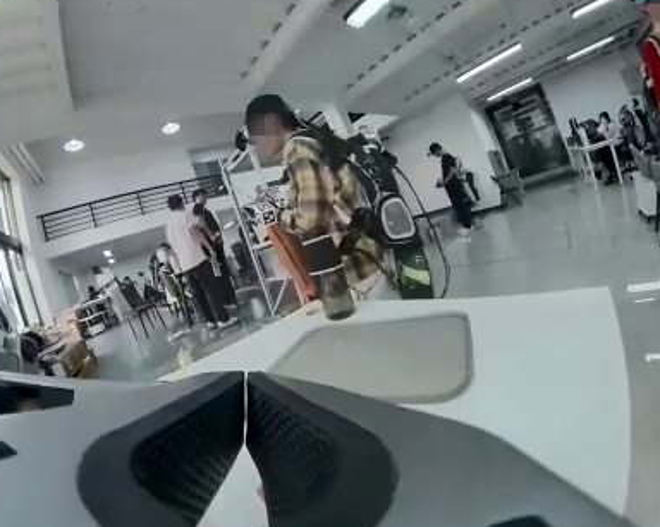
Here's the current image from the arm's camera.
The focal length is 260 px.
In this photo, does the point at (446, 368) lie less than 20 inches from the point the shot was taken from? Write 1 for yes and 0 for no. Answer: 1
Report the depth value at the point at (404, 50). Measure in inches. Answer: Its depth is about 121.9 inches.
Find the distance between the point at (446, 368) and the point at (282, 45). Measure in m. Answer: That's roughly 2.827 meters.
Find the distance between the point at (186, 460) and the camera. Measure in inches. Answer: 2.5 inches, roughly.
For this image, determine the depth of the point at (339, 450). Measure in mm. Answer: The point at (339, 450) sits about 69 millimeters away.
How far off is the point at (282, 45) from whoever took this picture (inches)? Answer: The depth is 79.3 inches.
